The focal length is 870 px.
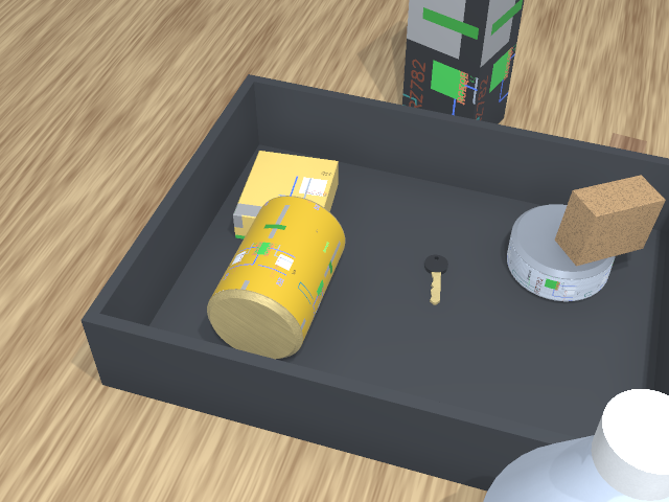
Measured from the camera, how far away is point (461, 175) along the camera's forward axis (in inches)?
30.89

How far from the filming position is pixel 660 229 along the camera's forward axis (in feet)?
2.480

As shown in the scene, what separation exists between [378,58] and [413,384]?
42.8 centimetres

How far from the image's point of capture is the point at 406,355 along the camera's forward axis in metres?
0.665

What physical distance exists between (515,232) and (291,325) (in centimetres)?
21.0

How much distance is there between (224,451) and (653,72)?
2.035 ft

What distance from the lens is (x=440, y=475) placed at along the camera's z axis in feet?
1.946

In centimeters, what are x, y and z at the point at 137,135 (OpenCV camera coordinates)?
(-19.0, -11.1, 85.2)

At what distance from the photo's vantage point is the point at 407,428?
565mm

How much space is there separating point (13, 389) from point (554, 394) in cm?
39.7

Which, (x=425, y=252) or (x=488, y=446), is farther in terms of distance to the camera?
(x=425, y=252)

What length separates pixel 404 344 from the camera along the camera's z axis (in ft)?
2.203

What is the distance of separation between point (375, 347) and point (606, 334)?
182 mm

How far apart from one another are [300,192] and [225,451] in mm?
238

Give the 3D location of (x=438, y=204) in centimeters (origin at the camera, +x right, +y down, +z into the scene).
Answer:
(9.3, -4.2, 78.0)

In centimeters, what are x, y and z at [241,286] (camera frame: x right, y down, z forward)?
(-6.5, 2.5, 61.6)

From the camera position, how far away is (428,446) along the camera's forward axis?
0.572 metres

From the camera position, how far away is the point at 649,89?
0.906m

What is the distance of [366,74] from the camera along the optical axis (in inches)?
36.32
